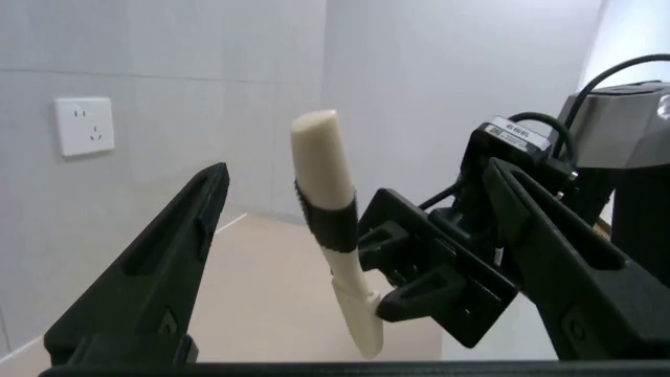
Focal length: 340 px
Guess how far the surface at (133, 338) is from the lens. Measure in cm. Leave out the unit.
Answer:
6
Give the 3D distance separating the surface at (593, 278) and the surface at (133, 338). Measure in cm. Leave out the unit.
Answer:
10
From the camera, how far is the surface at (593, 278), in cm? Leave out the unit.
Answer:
7
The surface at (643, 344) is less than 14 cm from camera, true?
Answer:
Yes
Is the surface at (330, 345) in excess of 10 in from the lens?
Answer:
Yes
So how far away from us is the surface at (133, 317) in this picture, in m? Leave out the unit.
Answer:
0.07
